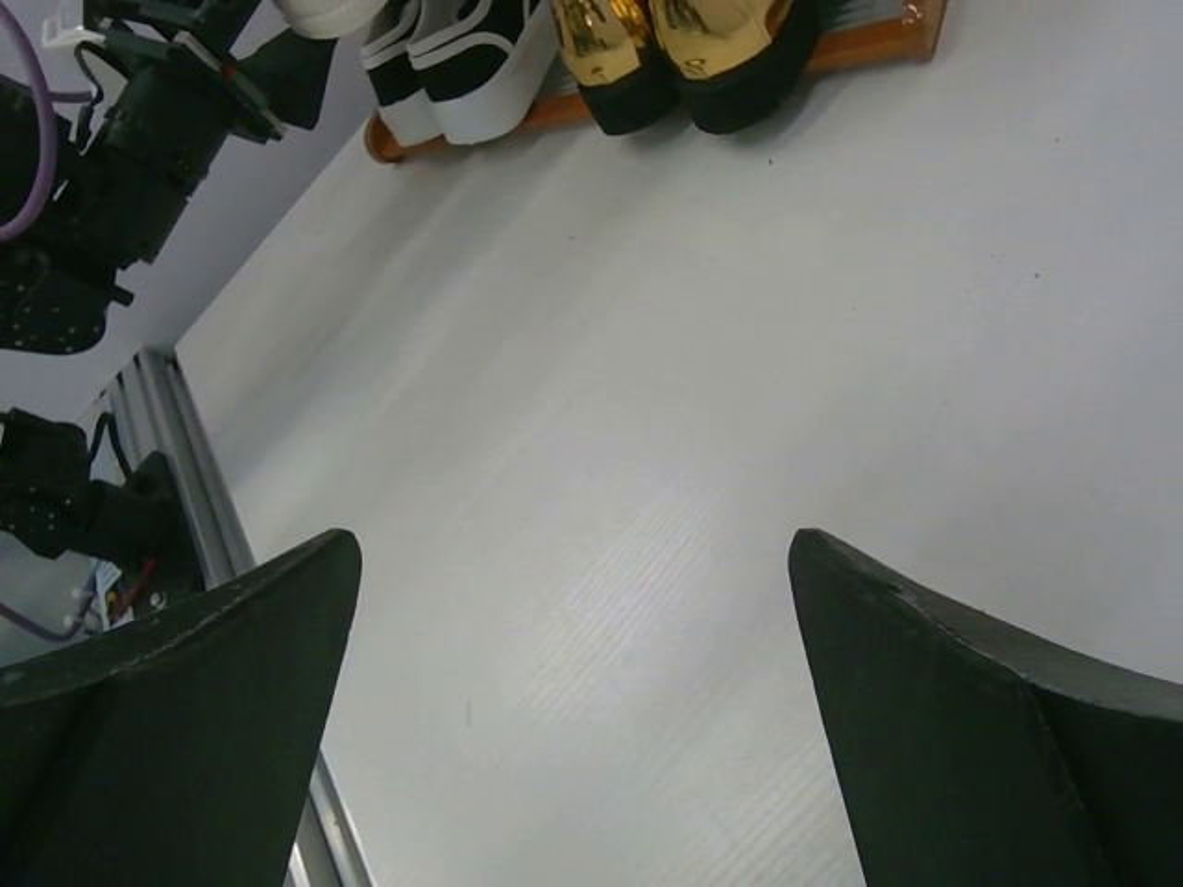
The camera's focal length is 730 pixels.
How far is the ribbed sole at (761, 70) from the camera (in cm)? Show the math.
Real size ~ 9.3 cm
Edges: (689, 115), (822, 34)
Size in pixels = sqrt((822 - 689)**2 + (115 - 34)**2) = 156 px
Depth = focal length * real size / size in pixels = 730 * 9.3 / 156 = 43.5 cm
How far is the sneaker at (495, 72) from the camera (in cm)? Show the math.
Real size ~ 10.0 cm
Edges: (416, 72), (546, 72)
Size in pixels = 546 - 416 = 130 px
Depth = focal length * real size / size in pixels = 730 * 10.0 / 130 = 56.2 cm
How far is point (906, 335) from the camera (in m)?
0.352
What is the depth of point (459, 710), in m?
0.400
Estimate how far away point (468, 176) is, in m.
0.621
